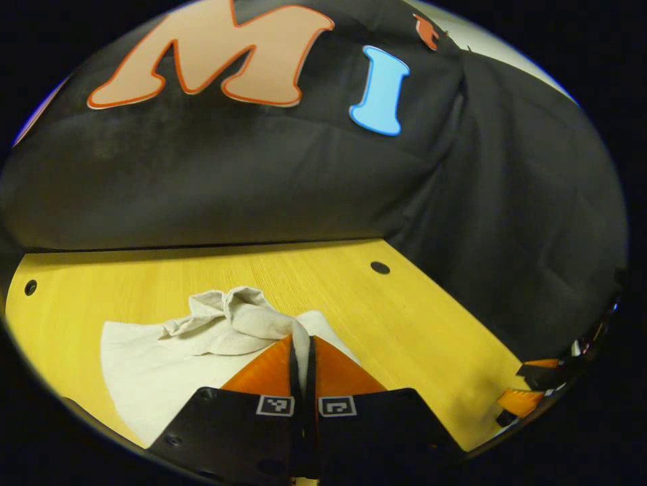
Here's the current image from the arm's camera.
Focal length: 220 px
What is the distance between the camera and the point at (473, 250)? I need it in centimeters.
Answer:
64.3
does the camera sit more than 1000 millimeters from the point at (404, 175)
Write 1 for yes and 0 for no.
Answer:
0
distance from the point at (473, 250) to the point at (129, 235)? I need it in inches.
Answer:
37.8
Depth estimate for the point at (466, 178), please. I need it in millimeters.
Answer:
611
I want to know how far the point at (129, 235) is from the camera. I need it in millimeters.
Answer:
267
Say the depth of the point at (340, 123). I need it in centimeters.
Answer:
34.7
